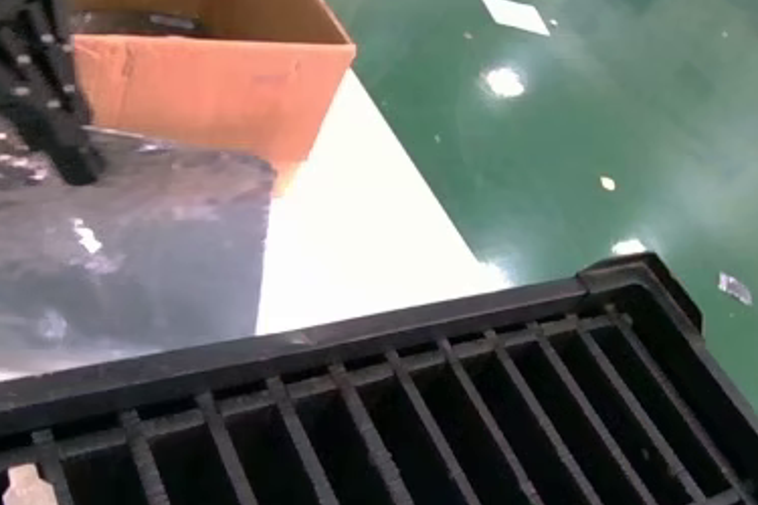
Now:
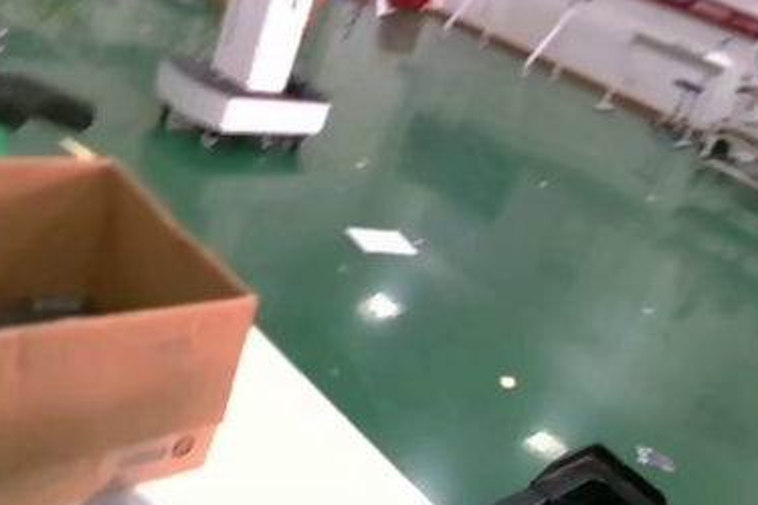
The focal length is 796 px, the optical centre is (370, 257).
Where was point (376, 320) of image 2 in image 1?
[491, 95]
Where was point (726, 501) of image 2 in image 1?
out of view
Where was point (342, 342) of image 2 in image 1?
[451, 111]
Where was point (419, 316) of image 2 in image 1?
[537, 100]
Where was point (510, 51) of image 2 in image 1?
out of view
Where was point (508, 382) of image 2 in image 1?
[608, 184]
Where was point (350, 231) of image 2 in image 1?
out of view
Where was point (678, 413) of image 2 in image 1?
out of view
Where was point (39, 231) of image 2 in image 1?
out of view
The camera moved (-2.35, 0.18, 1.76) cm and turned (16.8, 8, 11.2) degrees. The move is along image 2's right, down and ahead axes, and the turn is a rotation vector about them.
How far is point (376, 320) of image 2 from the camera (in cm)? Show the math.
Match in image 1: (491, 95)
Lens distortion: small
Corrected for the turn = (491, 95) rotated by (-16.8, -8, -11.2) degrees = (367, 321)
Shift in x = 367 - 376 = -9 px, too small to triangulate
Depth by eye: about 245.6 cm
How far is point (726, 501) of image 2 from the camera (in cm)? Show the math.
Match in image 1: out of view, so can't triangulate
Depth by eye: about 220.4 cm
